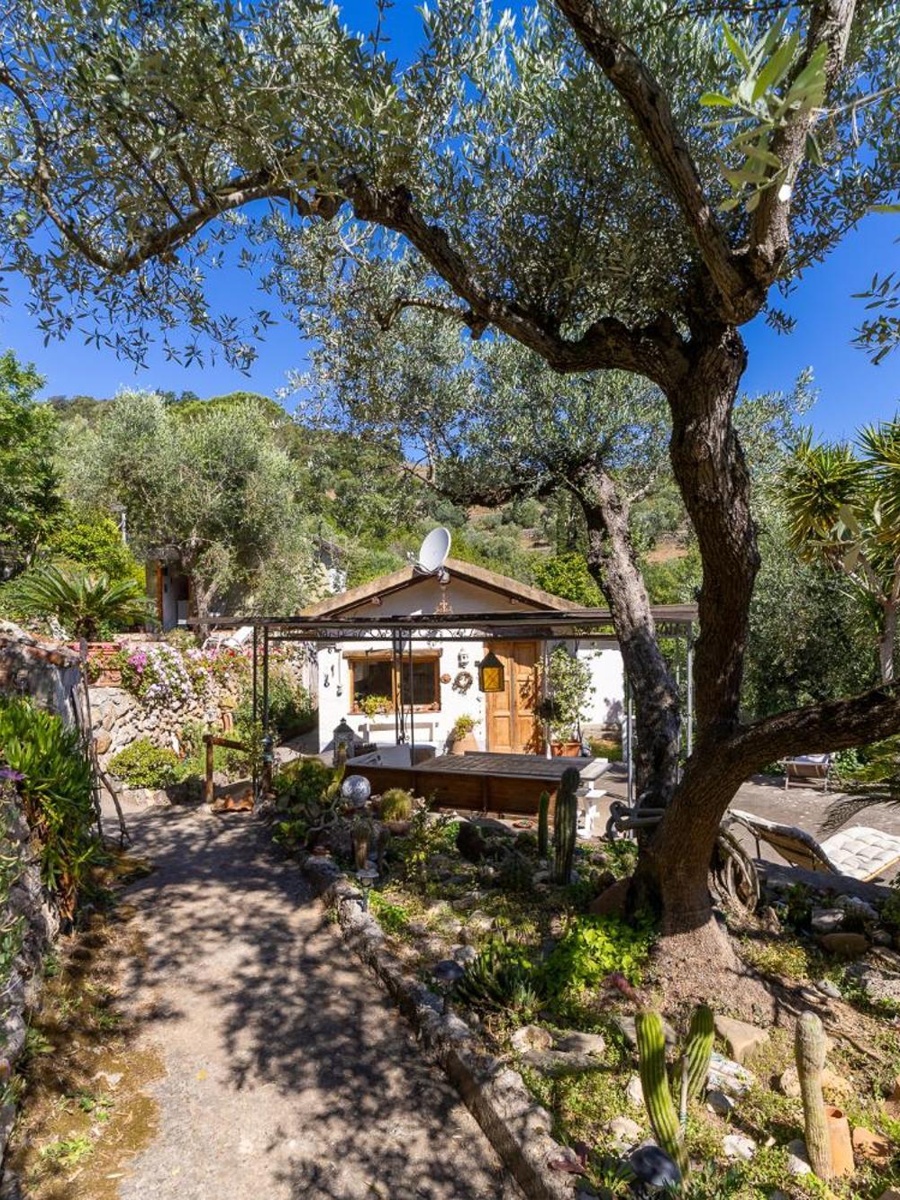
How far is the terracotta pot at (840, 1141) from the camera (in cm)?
302.0
